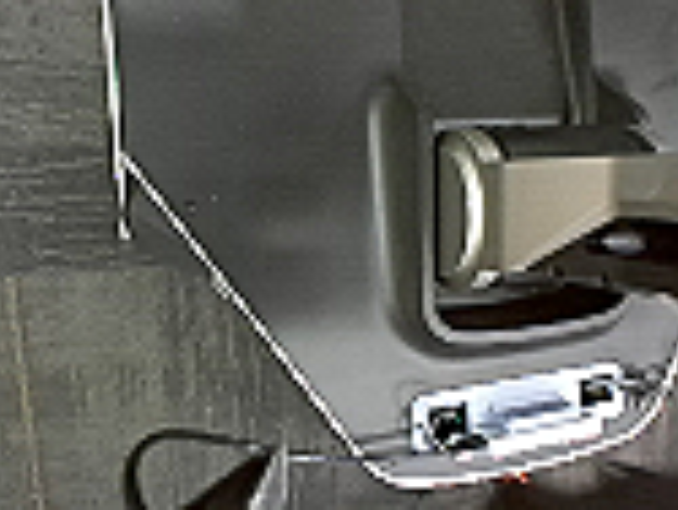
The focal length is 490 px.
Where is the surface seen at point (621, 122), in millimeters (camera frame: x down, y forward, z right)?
(-123, 447, 261)

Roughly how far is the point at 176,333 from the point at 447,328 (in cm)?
43.7

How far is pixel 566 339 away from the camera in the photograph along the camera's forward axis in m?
0.459

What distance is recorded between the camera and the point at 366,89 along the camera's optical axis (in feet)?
1.312

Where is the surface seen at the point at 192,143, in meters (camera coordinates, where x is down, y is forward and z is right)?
(-0.082, 0.365, -0.108)

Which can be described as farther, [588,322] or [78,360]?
[78,360]

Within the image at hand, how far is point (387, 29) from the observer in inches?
15.92

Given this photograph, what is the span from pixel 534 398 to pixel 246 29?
0.403 m

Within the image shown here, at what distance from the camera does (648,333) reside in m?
0.484

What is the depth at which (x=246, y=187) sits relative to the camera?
1.232 feet

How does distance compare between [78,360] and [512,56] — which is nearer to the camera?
[512,56]

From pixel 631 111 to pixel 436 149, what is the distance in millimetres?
201

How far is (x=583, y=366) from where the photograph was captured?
1.524 ft

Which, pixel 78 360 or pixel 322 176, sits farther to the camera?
pixel 78 360

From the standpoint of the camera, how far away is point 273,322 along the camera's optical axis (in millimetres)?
382

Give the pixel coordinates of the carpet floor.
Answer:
[8,339]

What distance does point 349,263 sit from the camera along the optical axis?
39.8cm

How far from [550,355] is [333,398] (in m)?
0.214
